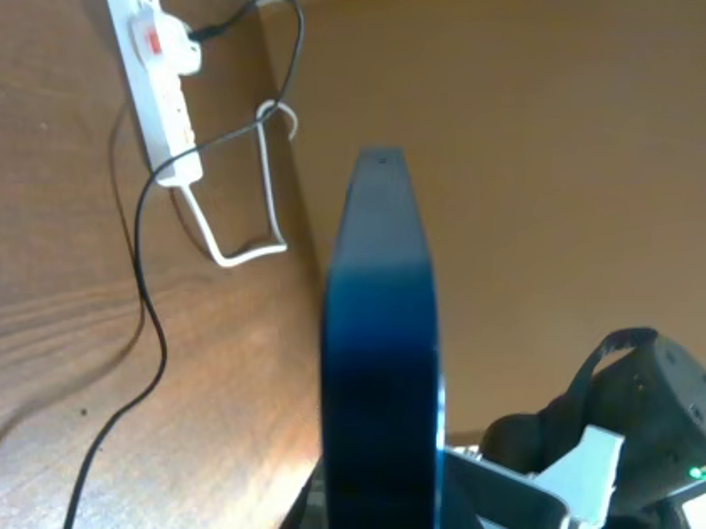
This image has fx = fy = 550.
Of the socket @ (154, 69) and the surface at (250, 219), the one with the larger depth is the surface at (250, 219).
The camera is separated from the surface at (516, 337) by 90 cm.
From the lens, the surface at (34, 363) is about 36 cm away.
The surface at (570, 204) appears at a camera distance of 86 cm.
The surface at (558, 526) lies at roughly 14 cm from the camera.
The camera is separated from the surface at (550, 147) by 85 cm.
